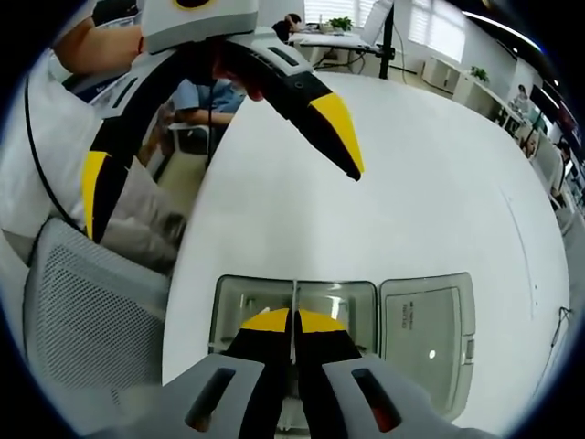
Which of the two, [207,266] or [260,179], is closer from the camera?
[207,266]

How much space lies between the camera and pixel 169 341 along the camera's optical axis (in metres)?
0.144

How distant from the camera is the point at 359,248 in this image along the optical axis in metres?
0.188

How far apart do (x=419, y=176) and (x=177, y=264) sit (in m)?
0.338

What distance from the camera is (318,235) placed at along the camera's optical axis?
198 mm

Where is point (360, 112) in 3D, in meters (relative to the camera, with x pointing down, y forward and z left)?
(-0.220, 0.322, -0.134)

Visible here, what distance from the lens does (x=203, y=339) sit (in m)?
0.148

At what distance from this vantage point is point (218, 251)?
0.637 feet

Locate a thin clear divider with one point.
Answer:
(294,295)

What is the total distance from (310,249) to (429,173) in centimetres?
22.3

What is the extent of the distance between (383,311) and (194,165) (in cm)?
159.2

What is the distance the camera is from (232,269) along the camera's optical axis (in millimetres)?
184

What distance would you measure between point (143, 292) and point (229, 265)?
105 millimetres

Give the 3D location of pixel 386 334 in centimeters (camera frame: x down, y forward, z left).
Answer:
(8.6, 12.0, -7.2)

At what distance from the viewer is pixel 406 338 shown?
11.7 cm

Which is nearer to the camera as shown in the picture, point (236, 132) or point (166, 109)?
point (236, 132)

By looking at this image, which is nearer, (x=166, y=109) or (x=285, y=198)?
(x=285, y=198)

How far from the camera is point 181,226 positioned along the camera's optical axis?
1.060 feet
